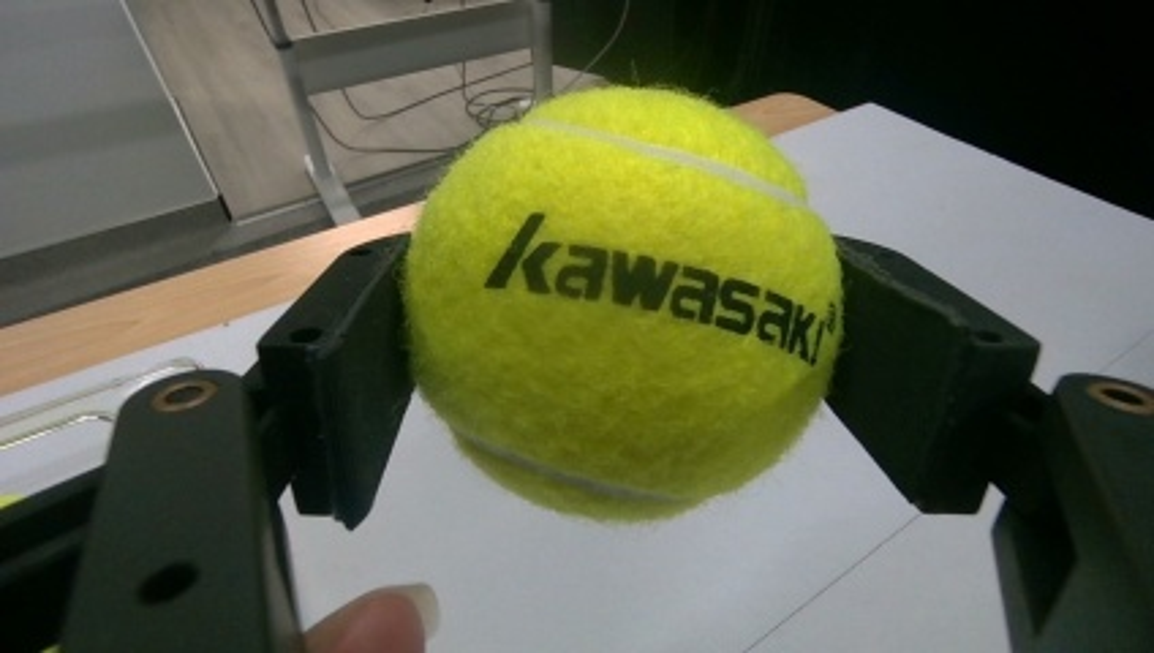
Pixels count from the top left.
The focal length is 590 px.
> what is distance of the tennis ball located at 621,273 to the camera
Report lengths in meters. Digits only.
0.061
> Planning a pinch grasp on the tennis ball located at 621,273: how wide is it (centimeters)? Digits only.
5.2
